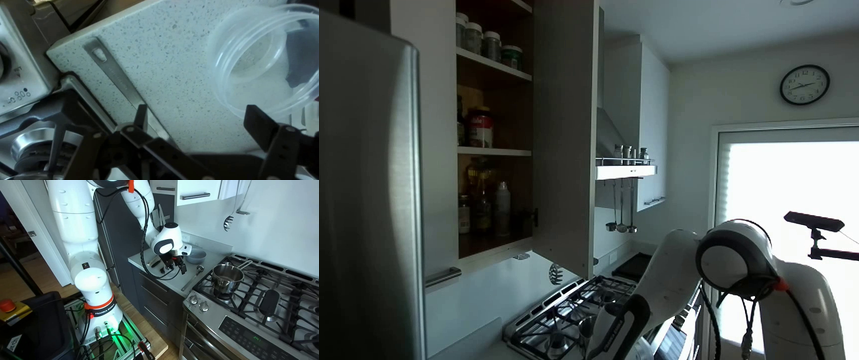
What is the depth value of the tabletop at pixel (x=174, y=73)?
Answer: 23.8 centimeters
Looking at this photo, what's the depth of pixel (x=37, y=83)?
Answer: 19.5 centimeters
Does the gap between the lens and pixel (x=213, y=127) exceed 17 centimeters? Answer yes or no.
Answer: Yes
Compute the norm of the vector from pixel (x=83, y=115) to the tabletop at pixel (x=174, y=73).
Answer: 12.6 centimeters
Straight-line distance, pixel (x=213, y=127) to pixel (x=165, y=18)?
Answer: 19.8 centimeters
